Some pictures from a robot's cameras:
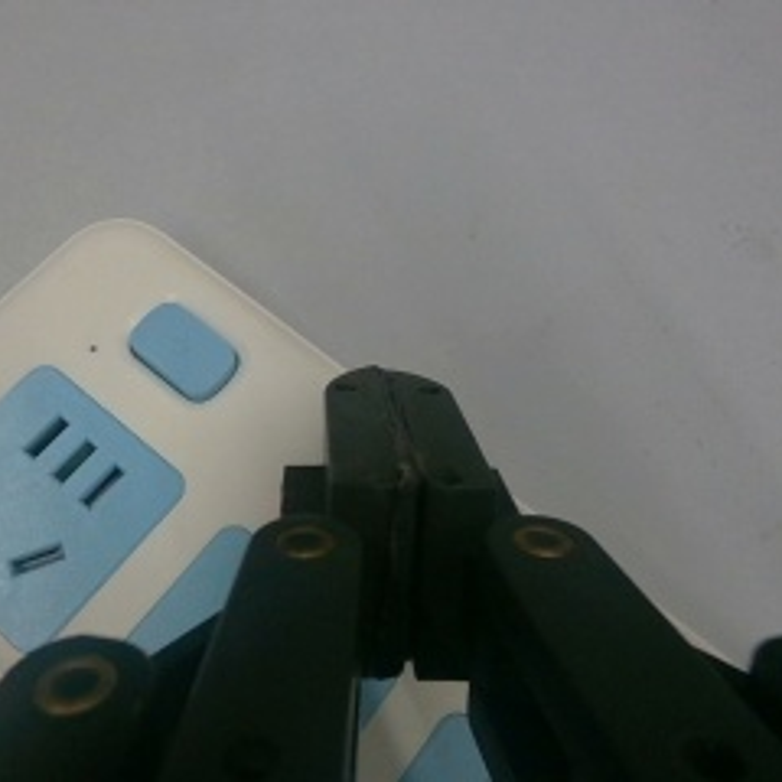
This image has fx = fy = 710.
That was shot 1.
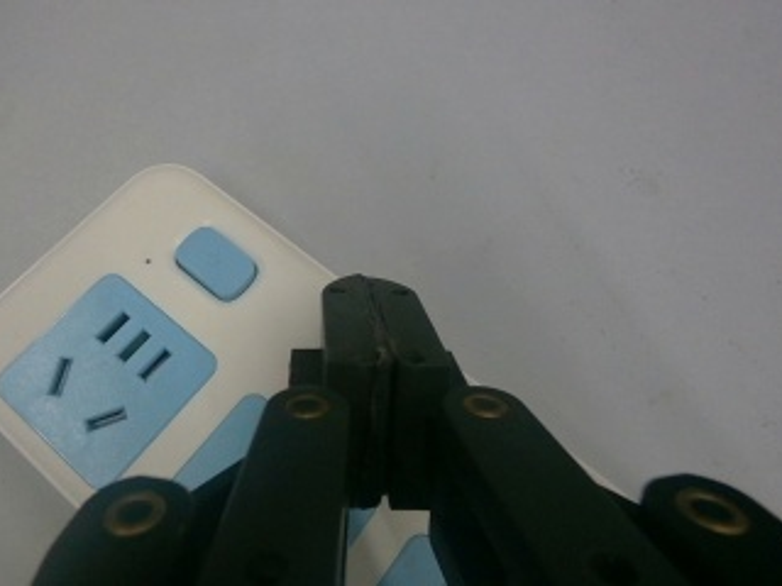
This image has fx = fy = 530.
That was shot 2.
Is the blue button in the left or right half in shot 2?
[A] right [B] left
[B] left
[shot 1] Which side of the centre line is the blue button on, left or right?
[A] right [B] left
[B] left
